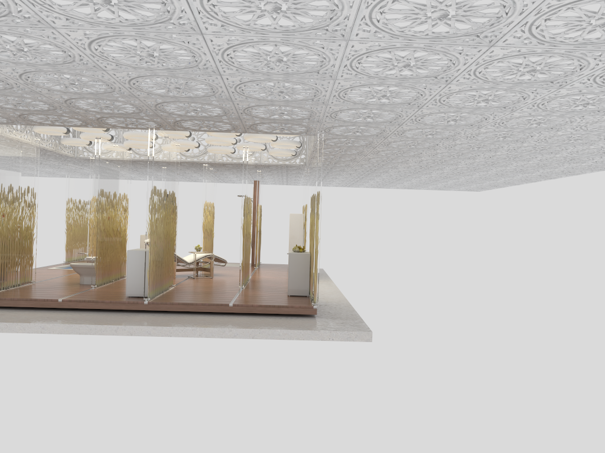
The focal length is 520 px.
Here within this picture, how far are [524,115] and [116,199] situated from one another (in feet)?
23.6

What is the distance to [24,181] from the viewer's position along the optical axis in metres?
8.94

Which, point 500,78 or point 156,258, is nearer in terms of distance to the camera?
point 500,78

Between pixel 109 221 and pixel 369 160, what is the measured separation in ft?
20.1

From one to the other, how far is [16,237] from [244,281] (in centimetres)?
388

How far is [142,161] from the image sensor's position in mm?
14242

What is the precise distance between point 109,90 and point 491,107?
482 cm

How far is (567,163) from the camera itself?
1187 cm

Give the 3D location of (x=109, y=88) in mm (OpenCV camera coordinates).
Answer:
(-2345, -1679, 6349)

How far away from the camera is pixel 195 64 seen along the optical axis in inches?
208

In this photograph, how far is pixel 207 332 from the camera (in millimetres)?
6784

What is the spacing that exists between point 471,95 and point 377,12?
2727 millimetres

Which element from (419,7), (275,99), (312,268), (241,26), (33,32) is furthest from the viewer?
(312,268)

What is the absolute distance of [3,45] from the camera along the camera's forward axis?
192 inches

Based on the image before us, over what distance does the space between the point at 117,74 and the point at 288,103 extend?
85.1 inches

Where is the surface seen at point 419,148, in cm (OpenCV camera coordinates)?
(234, -155, 1044)

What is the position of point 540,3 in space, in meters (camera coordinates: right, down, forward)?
(1.64, -1.54, 3.61)

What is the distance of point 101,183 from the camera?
9.10 m

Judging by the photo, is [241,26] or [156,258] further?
[156,258]

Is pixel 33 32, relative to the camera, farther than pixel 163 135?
No

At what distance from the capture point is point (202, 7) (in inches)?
152

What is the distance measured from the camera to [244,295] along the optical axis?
8.67m

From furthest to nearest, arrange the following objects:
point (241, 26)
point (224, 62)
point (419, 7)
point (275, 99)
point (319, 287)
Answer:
point (319, 287) → point (275, 99) → point (224, 62) → point (241, 26) → point (419, 7)
